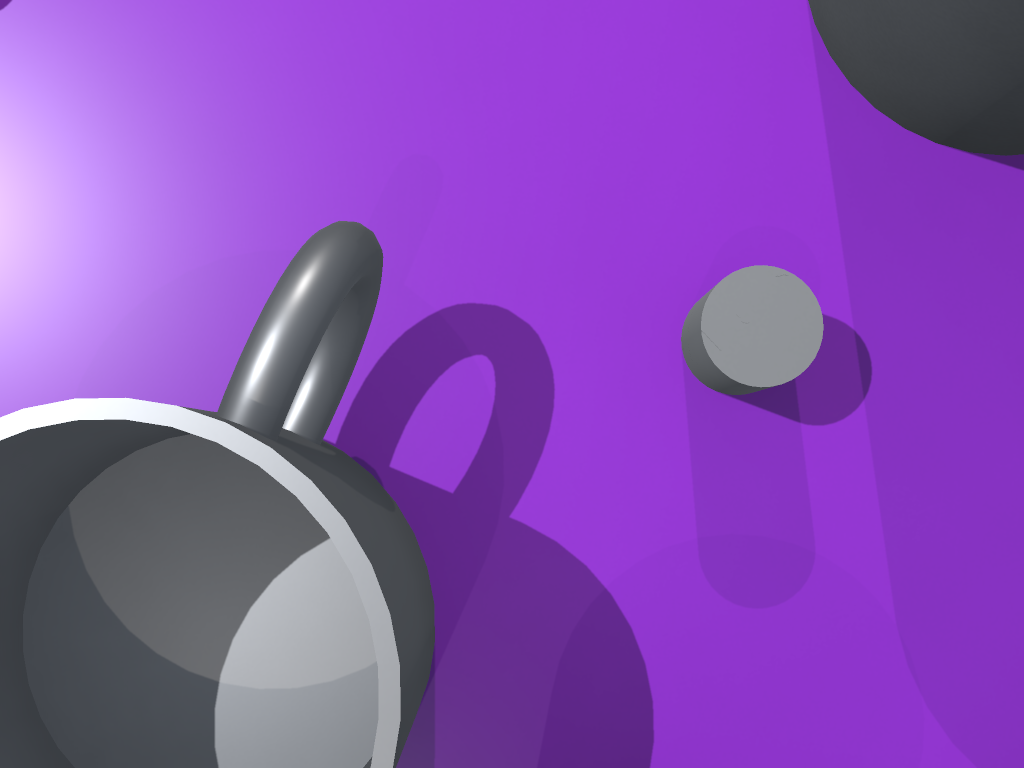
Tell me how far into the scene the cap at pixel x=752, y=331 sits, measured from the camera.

Approx. 235 mm

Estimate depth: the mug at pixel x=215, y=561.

Approx. 257 mm

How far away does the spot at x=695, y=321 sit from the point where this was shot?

Approx. 243 mm

